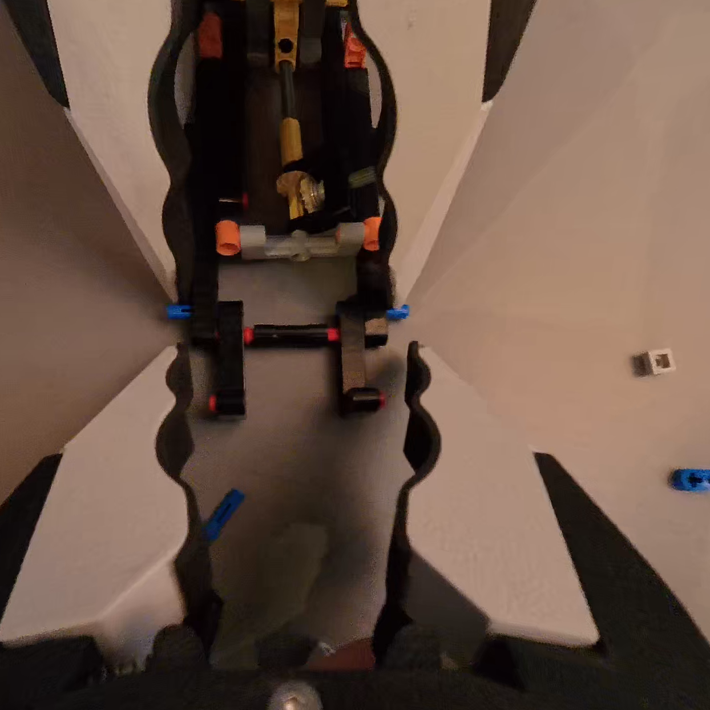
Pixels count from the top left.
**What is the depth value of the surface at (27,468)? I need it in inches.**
5.3 in.

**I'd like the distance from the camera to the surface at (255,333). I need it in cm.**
14.9 cm.

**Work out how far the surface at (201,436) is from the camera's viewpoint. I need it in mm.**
146 mm.

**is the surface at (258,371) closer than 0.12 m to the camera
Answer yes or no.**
No.

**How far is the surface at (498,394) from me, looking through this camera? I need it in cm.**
16.5 cm.

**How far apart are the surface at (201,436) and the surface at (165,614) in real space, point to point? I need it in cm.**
8.6 cm.

